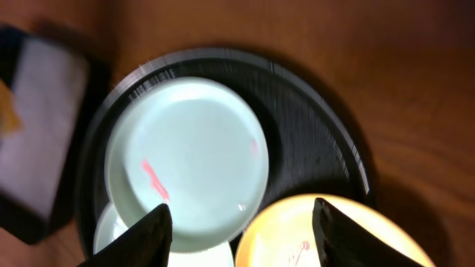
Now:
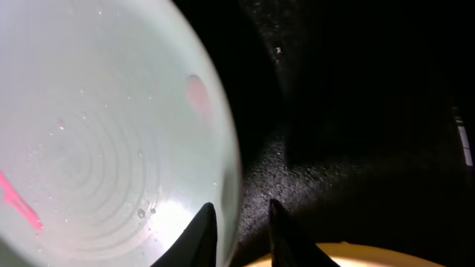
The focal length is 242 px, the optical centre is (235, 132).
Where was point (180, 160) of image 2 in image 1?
[236, 166]
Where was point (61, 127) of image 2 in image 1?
[183, 151]
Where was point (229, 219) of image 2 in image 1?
[256, 194]
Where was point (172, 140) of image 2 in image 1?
[234, 157]
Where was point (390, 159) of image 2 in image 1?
[321, 165]
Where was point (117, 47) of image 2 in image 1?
[218, 119]
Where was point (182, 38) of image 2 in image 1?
[244, 118]
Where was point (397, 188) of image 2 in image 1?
[326, 178]
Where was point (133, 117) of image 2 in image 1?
[218, 147]
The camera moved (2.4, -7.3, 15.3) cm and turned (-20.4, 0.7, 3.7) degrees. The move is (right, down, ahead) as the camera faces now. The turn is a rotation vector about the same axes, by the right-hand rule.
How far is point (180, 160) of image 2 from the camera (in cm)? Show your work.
In image 1: (236, 166)
Lens distortion: small
Corrected for the turn = (236, 166) rotated by (20.4, -0.7, -3.7) degrees = (232, 79)
Disparity in y = 79 - 160 = -81 px
Pixels from centre = 79 - 132 = -53 px
Depth = (focal length * move down - pixels from centre * move ahead) / disparity = (242 * (-7.3) - (-53) * 15.3) / (-81) = (-1766.6 - (-810.9)) / (-81) = -955.7 / (-81) = 11.8 cm
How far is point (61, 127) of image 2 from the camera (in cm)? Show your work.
In image 1: (183, 151)
Lens distortion: small
Corrected for the turn = (183, 151) rotated by (20.4, -0.7, -3.7) degrees = (177, 67)
Disparity in x = 177 - 61 = 116 px
Pixels from centre = 177 - 235 = -58 px
Depth = (focal length * move right - pixels from centre * move ahead) / disparity = (242 * 2.4 - (-58) * 15.3) / 116 = (580.8 - (-887.4)) / 116 = 1468.2 / 116 = 12.7 cm
